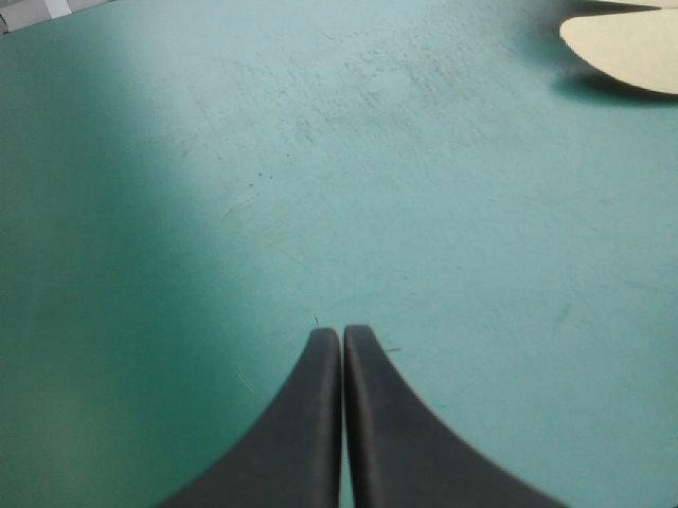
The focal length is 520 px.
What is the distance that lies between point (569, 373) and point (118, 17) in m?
0.622

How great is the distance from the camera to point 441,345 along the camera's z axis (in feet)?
0.988

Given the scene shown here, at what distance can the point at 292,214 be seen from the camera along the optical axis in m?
0.383

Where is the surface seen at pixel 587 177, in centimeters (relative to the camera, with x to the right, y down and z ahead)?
(18.1, -3.6, 37.9)

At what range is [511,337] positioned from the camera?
0.987 feet

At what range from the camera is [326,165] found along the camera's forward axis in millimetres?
416

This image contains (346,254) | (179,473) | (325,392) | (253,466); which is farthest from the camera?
(346,254)

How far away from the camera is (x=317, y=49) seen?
53.9 centimetres

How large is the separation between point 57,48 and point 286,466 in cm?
66.1

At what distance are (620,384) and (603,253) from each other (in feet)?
0.291

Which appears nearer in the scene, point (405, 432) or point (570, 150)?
point (405, 432)

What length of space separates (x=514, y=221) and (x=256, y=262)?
0.177 metres

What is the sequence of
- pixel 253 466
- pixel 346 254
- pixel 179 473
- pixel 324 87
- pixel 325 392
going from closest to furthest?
pixel 253 466, pixel 325 392, pixel 179 473, pixel 346 254, pixel 324 87

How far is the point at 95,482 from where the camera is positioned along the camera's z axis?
0.270m

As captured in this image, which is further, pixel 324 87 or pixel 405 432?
pixel 324 87

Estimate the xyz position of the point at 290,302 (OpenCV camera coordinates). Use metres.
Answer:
(-0.028, 0.047, 0.331)

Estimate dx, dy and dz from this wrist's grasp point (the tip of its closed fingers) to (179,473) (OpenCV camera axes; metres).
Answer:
(-0.080, 0.094, 0.149)

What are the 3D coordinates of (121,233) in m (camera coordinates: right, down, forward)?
(-0.158, 0.004, 0.389)

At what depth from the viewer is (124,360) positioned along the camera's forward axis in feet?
1.038

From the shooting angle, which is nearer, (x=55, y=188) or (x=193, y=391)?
(x=193, y=391)

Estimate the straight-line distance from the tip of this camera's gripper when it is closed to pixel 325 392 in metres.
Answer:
0.033

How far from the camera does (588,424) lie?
0.266 meters

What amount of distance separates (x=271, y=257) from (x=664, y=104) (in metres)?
0.337

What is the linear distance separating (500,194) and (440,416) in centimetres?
17.1

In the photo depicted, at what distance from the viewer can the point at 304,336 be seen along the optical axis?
1.031ft

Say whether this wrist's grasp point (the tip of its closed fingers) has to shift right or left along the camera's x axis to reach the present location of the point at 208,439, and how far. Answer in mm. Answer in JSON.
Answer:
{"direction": "left", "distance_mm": 68}

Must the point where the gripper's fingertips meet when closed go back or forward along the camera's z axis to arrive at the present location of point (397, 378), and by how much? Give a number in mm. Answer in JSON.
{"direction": "back", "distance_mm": 28}
